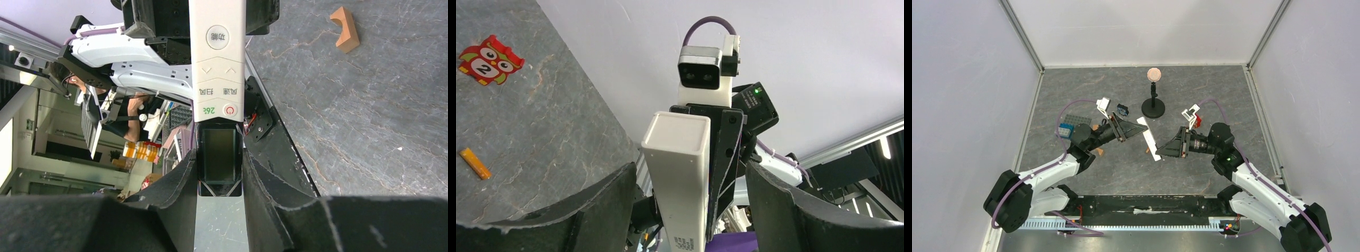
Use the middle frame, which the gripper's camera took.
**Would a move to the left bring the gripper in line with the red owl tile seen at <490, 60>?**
Yes.

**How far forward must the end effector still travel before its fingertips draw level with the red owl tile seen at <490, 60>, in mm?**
218 mm.

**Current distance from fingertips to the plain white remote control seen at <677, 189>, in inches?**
0.8 in.

